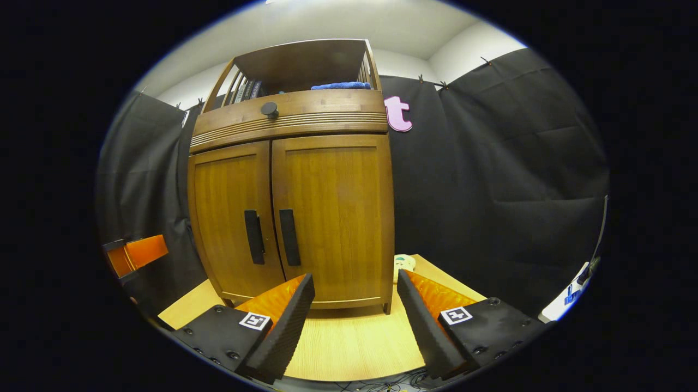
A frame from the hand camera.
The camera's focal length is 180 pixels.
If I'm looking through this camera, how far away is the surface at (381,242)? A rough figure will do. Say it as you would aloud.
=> thirty-nine centimetres
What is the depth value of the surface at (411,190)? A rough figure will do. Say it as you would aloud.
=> ninety-eight centimetres
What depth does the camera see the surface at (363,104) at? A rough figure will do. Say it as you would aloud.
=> thirty-eight centimetres
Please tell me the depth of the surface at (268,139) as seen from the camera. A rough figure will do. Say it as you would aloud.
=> thirty-six centimetres
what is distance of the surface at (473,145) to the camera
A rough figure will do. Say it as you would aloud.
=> eighty centimetres
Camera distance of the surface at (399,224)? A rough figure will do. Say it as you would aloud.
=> one hundred one centimetres
